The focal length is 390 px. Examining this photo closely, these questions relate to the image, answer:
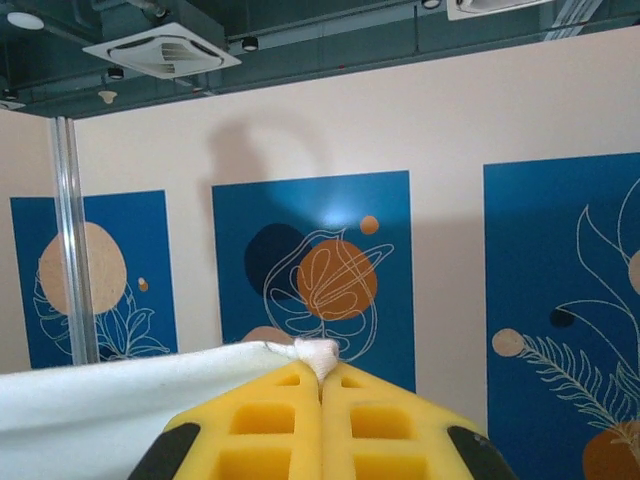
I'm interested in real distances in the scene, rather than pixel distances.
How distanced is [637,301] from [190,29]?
3.317 meters

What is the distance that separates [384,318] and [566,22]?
392.7cm

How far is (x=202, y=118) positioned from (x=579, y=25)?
154.43 inches

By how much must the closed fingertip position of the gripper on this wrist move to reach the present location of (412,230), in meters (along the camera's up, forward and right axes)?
(0.051, 0.613, 0.168)

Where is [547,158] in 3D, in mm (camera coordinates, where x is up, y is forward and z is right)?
(131, 626, 369)

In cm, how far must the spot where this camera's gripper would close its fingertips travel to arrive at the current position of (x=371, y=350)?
69.0

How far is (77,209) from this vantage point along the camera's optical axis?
0.951 meters

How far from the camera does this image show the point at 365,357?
2.491 feet

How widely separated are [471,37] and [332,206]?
11.791ft

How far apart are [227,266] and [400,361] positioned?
40.2cm

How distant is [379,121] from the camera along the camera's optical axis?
0.709m

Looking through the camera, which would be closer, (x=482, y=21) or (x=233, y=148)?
(x=233, y=148)

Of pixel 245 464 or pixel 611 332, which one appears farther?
pixel 611 332

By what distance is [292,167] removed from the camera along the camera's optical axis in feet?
2.534

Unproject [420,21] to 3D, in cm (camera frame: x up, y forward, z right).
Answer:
(205.6, 366.6, 96.3)

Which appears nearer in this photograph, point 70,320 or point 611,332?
point 611,332

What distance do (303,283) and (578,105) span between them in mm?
557

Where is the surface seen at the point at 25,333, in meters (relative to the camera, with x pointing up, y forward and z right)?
(-0.207, 0.861, -0.647)

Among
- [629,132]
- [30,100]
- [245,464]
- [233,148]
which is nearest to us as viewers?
[245,464]

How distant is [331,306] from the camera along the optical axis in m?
0.773

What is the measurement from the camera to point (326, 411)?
68mm

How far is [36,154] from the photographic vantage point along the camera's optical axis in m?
0.890

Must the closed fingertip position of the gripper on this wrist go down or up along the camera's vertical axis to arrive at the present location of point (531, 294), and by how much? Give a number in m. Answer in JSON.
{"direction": "down", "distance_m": 0.057}

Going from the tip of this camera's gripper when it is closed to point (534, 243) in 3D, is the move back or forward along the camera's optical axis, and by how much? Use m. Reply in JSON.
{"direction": "forward", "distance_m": 0.550}

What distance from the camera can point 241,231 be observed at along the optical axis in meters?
0.823

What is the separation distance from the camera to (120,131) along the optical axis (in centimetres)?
90.1

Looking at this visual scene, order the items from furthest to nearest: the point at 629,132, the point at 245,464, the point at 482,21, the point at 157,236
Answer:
1. the point at 482,21
2. the point at 157,236
3. the point at 629,132
4. the point at 245,464
